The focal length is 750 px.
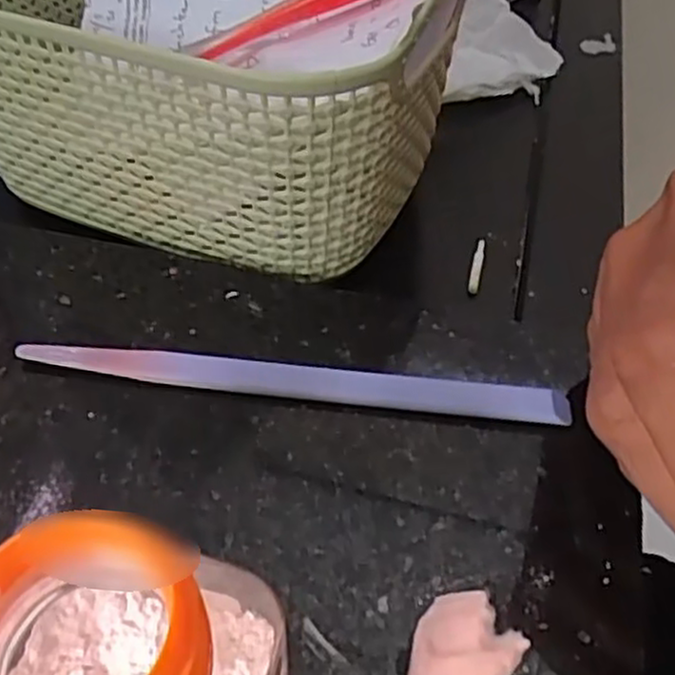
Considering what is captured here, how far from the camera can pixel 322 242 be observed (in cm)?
22.3

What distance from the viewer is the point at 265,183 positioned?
0.20 metres

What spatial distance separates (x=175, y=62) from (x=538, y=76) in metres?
0.20

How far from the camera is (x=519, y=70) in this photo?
12.97 inches

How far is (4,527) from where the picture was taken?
0.16 meters

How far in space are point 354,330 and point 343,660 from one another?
0.09 metres

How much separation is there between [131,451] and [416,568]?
0.234 ft

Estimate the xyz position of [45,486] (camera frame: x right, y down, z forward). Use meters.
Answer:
(-0.068, 0.034, 0.171)

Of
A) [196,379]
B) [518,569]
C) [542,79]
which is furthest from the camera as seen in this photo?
[542,79]

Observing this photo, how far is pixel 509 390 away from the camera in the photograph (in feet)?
0.62

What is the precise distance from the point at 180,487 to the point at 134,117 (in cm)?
10.5

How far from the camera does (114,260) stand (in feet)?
0.72

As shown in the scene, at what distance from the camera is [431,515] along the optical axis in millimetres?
169

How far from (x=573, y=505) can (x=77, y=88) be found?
0.571ft

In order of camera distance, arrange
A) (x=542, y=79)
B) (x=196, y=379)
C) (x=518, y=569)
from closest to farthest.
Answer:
(x=518, y=569) → (x=196, y=379) → (x=542, y=79)

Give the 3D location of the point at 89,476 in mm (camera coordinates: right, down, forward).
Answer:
(-58, 32, 173)

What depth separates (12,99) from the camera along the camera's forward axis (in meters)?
0.23

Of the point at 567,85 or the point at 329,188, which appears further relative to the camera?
the point at 567,85

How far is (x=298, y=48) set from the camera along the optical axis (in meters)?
0.23

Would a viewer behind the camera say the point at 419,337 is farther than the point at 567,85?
No

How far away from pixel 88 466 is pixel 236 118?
0.308 feet

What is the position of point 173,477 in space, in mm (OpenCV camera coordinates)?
(-38, 33, 173)

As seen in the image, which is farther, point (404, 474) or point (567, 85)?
point (567, 85)
